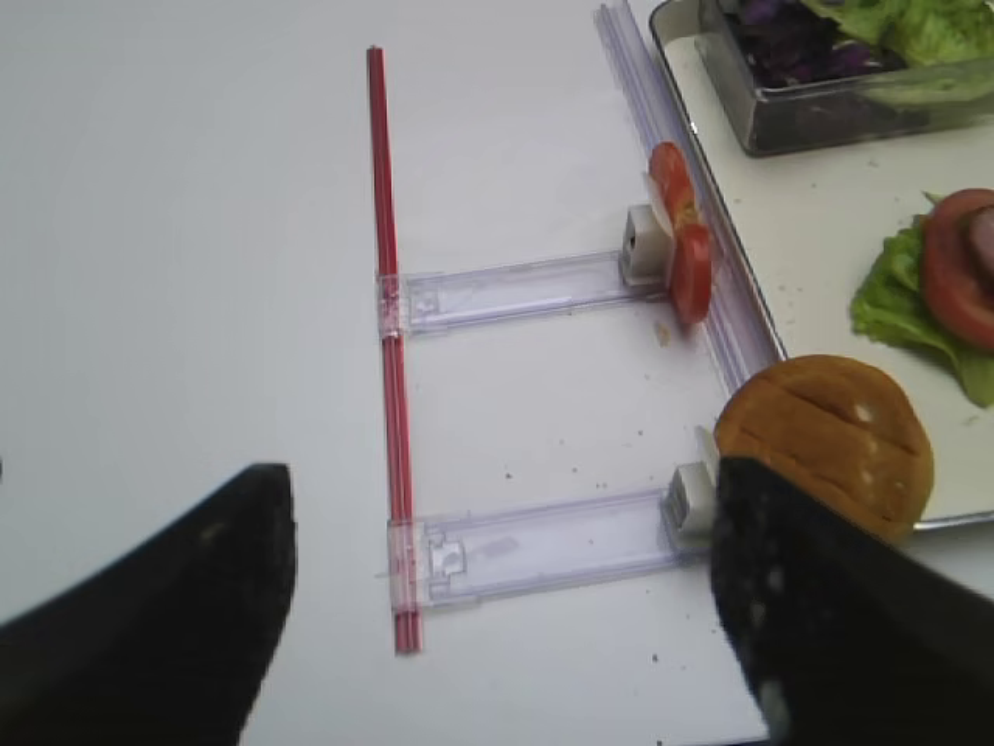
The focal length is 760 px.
If a scanner swept across the photo starting from its left edge, which would it reach first, the tomato slice at (957,294) or the red strip at (395,392)?
Options: the tomato slice | the red strip
the red strip
To group a napkin with the tomato slice at (957,294), which side of the photo, right or left, should it be placed on?
Options: right | left
right
Which way would a fan aimed from the red strip at (395,392) at the lettuce at (889,310) push the air, left or right as seen by the camera?
Options: left | right
right
